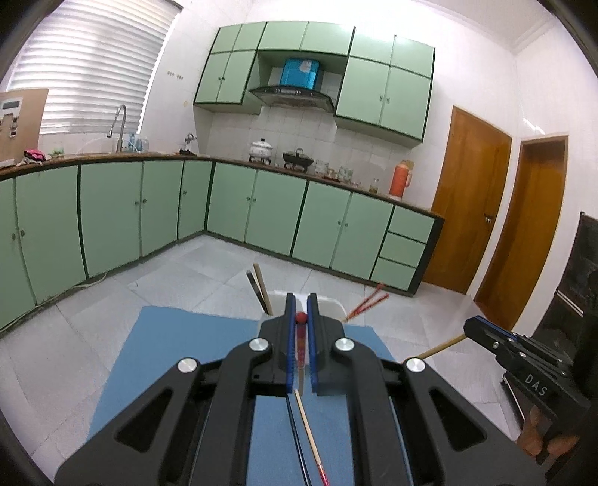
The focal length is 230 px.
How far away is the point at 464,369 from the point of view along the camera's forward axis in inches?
42.13

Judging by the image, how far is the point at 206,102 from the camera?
1964mm

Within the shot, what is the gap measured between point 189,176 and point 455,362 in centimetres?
249.6

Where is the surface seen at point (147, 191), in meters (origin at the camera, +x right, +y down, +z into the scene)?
(-1.067, -0.374, 1.315)

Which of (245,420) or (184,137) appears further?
(184,137)

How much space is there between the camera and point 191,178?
1.780 meters

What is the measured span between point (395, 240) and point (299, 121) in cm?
160.0

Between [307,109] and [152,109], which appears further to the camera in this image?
[307,109]

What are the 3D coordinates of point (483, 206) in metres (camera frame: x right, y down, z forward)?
(2.084, -0.446, 1.992)

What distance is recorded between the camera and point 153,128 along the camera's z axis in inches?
64.37

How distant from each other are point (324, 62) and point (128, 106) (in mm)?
1892

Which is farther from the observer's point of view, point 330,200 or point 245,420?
point 330,200

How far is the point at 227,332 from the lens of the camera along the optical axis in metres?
0.446

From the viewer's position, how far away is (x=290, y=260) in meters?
2.119

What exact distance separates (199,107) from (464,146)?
3.013 metres

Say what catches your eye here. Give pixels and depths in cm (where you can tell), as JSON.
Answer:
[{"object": "plain wooden chopstick", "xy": [441, 346]}, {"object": "blue mat", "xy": [179, 337], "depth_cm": 39.1}]

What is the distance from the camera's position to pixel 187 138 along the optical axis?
6.700ft

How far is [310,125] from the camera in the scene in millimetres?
2234
